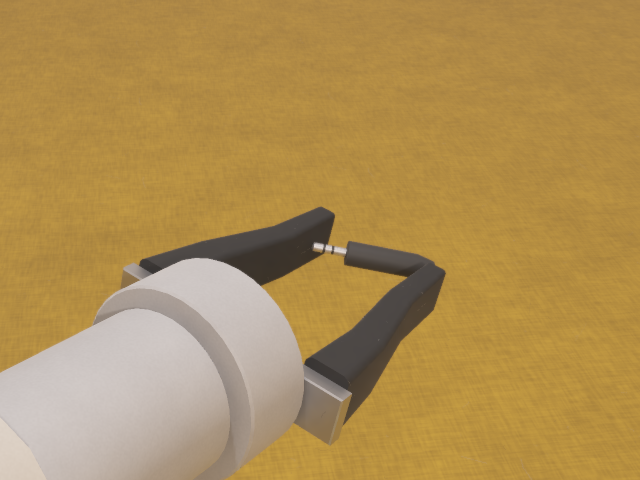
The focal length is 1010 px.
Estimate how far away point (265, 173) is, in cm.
98.5
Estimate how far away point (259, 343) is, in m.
0.290
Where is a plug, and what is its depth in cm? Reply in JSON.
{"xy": [376, 258], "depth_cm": 39.5}
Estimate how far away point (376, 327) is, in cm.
33.6
